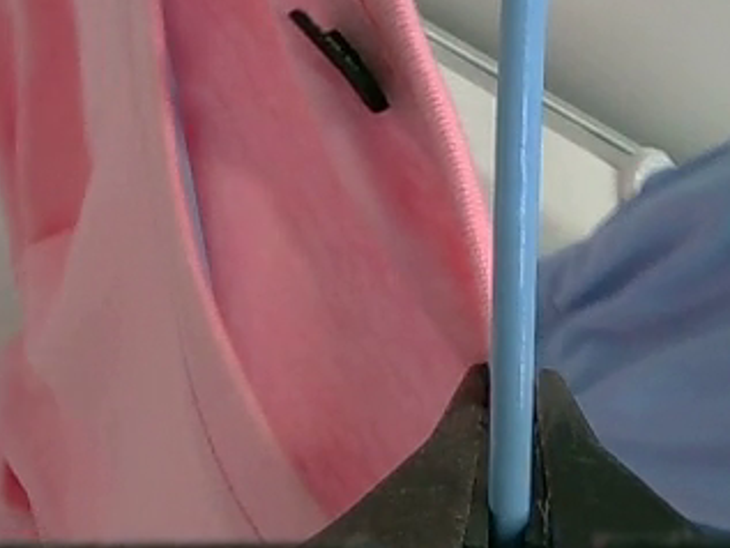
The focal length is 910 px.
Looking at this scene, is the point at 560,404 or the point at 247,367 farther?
the point at 247,367

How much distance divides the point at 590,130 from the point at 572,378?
285 millimetres

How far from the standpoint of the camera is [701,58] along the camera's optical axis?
0.606m

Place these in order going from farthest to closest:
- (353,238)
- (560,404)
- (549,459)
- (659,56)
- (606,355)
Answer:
1. (659,56)
2. (606,355)
3. (353,238)
4. (560,404)
5. (549,459)

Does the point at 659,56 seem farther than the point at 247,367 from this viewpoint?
Yes

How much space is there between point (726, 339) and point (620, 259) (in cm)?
6.9

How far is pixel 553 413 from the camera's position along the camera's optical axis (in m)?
0.116

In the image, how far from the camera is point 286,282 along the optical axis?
0.174 metres

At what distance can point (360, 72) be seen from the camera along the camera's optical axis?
149 mm

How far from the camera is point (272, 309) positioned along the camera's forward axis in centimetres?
17.6

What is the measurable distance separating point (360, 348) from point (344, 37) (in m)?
0.054

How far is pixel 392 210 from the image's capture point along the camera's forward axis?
152 mm

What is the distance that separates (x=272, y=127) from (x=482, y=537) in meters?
0.107

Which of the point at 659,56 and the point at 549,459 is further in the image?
the point at 659,56

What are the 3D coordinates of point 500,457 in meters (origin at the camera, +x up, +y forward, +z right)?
(-0.020, 0.101, 0.015)

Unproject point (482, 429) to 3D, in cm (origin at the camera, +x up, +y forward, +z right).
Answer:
(-1.9, 11.1, 1.4)

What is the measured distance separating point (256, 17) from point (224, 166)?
0.030m

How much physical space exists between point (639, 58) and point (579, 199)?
111 mm

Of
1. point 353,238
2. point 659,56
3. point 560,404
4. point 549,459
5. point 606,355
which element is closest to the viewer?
point 549,459

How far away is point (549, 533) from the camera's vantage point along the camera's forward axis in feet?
0.262

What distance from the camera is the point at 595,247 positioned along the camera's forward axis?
17.14 inches

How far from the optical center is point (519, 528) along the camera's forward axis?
0.084 meters

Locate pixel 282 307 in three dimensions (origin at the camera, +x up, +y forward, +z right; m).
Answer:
(-0.006, 0.175, -0.015)
